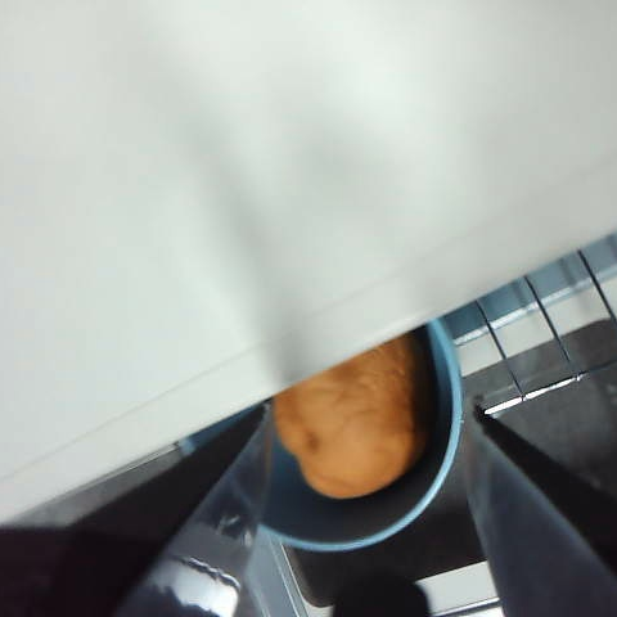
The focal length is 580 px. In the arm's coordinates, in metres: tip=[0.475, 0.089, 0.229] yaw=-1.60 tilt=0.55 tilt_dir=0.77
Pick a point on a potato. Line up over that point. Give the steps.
Potato: at (354, 417)
Spot straight below the gripper: (517, 356)
Gap right in the picture ≈ -0.039 m
Gap up in the picture ≈ -0.015 m
Picture right, in the arm's axes = (cos(yaw), sin(yaw)) = (cos(-1.60), sin(-1.60)) = (-0.029, -1.000)
Picture up, in the arm's axes = (-sin(yaw), cos(yaw)) = (1.000, -0.029)
Move = gap right · picture right + gap up · picture up = -0.039 · (-0.029, -1.000) + (-0.015) · (1.000, -0.029) = (-0.014, 0.039) m
Target = tip + move = (0.475, 0.089) + (-0.014, 0.039) = (0.461, 0.128) m
Distance to move = √((-0.014)² + 0.039²) = 0.041 m
Lined up before the move (within 0.02 m)? 0.041 ≥ 0.02, so no
